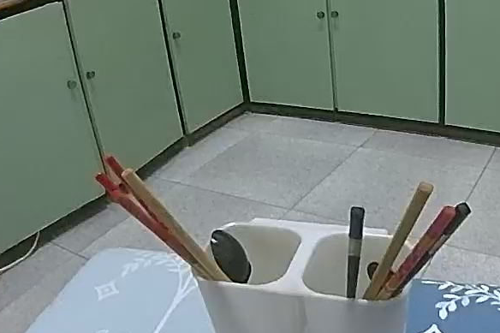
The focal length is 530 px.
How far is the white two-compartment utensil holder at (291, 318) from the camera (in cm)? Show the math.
Actual size ~ 14.2 cm
Opposite edges: (204, 300), (406, 322)
Size in pixels = sqrt((406 - 204)**2 + (322 - 300)**2) = 203 px
Depth = focal length * actual size / size in pixels = 530 * 14.2 / 203 = 37.1 cm
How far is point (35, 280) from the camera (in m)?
1.406
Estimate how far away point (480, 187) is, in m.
1.649
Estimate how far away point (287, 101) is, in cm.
229.9
